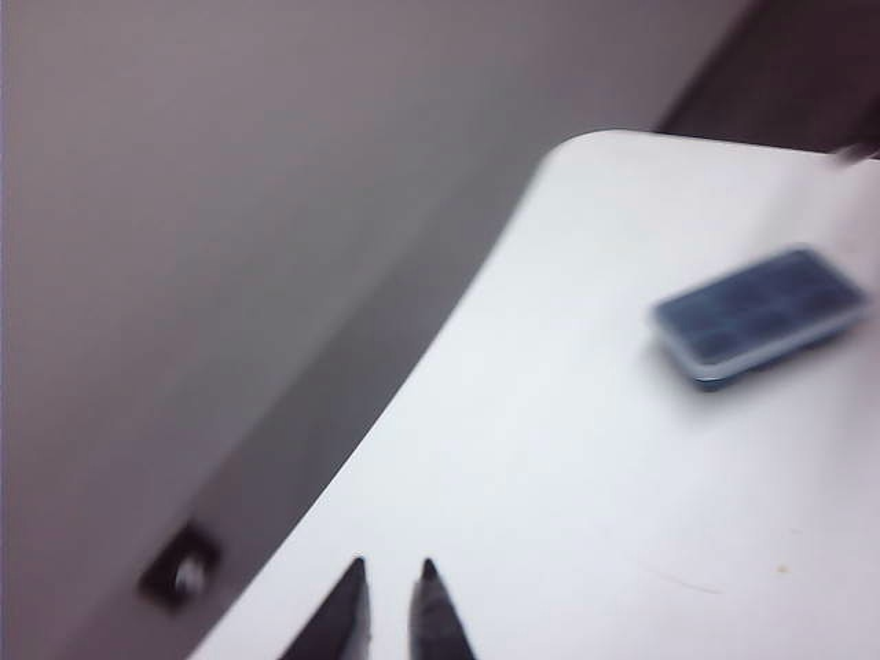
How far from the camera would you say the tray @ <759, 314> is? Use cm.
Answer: Its depth is about 38.2 centimetres.
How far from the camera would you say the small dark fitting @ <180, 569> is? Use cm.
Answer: Its depth is about 74.9 centimetres.
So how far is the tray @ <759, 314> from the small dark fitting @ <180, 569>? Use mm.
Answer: Estimated: 695 millimetres.
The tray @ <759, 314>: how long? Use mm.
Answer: Roughly 119 millimetres.
